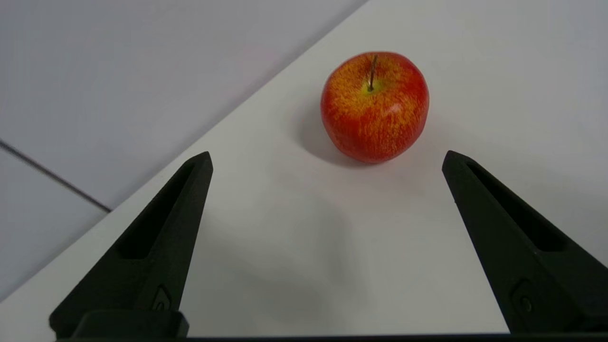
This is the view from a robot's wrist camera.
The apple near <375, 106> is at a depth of 0.203 metres.
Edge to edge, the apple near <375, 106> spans 0.076 metres.
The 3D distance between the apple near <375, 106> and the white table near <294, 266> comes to 0.125 metres.
